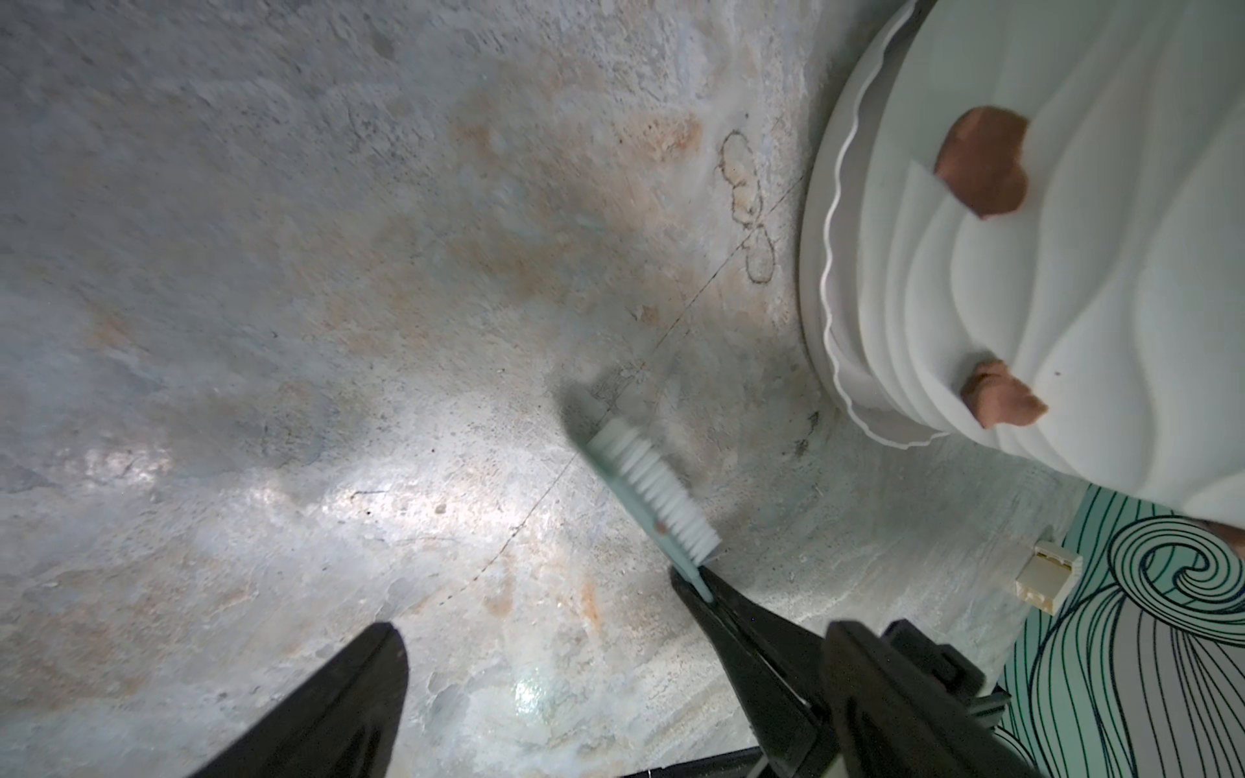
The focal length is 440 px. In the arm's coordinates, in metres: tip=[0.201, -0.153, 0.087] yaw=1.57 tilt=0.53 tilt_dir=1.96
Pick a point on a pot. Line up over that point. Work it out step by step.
Pot: pixel (1111, 270)
Spot straight below the gripper: (513, 484)
Gap right in the image ≈ 0.131 m
Gap up in the image ≈ 0.073 m
Image right, in the arm's axes = (cos(yaw), sin(yaw)) = (cos(1.57), sin(1.57)) = (0.001, 1.000)
Image up, in the arm's axes = (-sin(yaw), cos(yaw)) = (-1.000, 0.001)
Move = gap right × image right + gap up × image up = 0.131 × (0.001, 1.000) + 0.073 × (-1.000, 0.001) = (-0.073, 0.131) m
New position = tip + move = (0.201, -0.153) + (-0.073, 0.131) = (0.128, -0.022) m
Distance to move = √((-0.073)² + 0.131²) = 0.150 m
Lined up already (within 0.02 m)? 0.150 ≥ 0.02, so no
